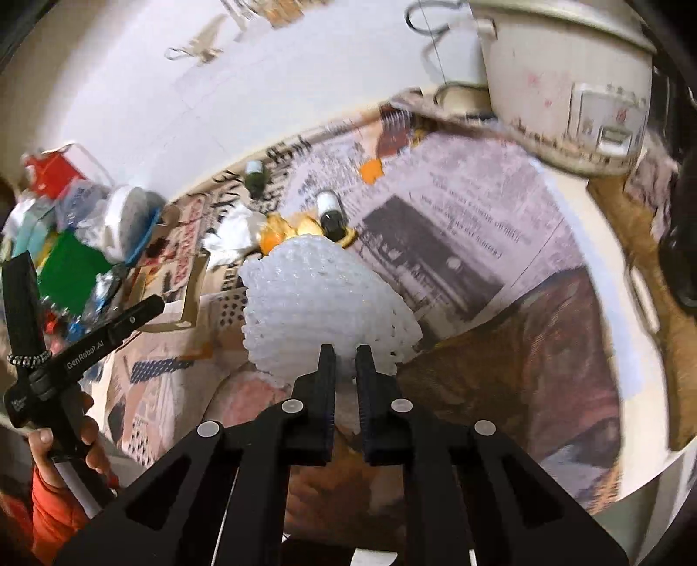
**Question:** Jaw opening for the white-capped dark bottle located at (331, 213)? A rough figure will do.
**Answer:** Roughly 3cm

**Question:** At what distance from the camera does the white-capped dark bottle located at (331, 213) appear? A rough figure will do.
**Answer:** Roughly 29cm

